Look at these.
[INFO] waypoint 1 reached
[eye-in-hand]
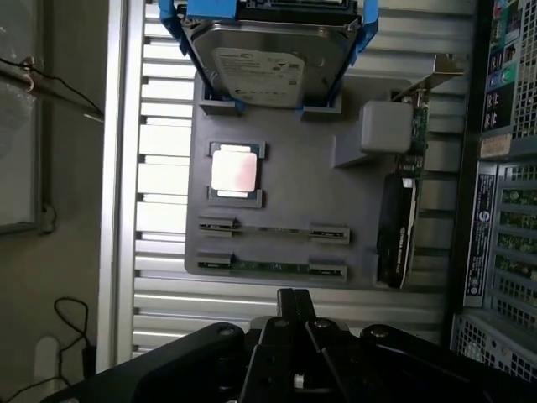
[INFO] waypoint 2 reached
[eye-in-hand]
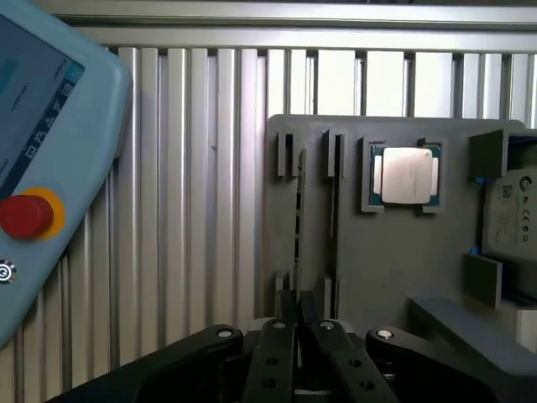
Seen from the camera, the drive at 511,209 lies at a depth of 22.7cm.
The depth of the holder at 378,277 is 26.4cm.
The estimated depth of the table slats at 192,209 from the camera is 26.9cm.
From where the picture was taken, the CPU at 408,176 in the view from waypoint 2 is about 24.7cm away.
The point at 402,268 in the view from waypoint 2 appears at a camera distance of 26.3cm.
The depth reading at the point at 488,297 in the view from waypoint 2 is 23.3cm.
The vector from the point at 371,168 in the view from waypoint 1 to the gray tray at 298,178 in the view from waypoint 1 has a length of 7.3cm.
